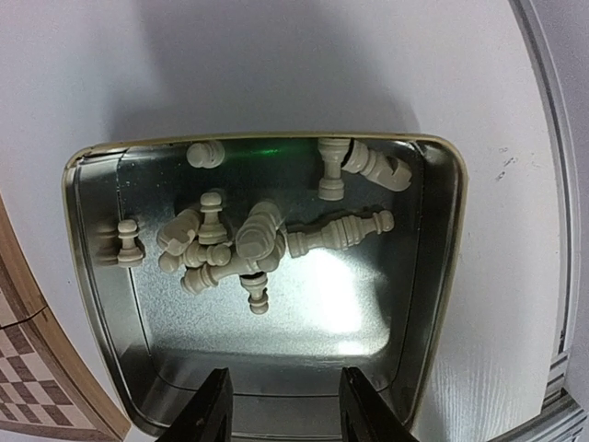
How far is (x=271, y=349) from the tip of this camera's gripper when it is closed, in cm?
11.5

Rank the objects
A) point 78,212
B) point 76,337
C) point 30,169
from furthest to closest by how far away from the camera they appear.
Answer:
1. point 76,337
2. point 30,169
3. point 78,212

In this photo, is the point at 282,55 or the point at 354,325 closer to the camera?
the point at 282,55

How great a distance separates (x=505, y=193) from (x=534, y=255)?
5.8 cm

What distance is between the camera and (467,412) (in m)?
0.221

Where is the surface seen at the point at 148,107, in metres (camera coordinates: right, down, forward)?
(-0.082, -0.067, 0.167)

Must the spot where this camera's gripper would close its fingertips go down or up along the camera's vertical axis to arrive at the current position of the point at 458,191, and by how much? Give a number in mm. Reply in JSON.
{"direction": "up", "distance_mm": 64}

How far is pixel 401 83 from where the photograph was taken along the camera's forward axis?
15.9cm

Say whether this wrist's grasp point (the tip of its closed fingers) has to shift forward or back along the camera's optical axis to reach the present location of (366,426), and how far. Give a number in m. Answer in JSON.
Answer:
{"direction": "back", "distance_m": 0.031}

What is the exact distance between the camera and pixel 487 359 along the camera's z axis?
0.204 m

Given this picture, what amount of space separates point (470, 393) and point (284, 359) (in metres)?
0.169

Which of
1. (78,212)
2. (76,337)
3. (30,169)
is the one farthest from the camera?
(76,337)

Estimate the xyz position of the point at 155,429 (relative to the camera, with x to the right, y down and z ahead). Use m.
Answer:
(-0.087, 0.137, 0.165)

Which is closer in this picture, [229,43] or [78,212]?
[78,212]

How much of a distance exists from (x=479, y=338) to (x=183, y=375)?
22.6 centimetres

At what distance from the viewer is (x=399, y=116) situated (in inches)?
6.44

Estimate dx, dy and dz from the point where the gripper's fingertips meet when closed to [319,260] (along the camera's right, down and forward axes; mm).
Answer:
(19, -29, 91)

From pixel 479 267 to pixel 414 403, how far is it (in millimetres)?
98

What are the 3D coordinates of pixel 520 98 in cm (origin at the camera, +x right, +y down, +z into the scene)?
(15.0, -7.9, 15.5)

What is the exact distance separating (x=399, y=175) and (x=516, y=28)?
140mm

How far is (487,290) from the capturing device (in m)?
0.189

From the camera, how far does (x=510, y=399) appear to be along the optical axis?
217mm

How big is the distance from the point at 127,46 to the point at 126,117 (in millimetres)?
46

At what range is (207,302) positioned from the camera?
195mm

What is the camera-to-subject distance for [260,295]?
0.180 m

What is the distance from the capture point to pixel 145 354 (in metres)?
0.200

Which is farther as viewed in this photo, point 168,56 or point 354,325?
point 354,325
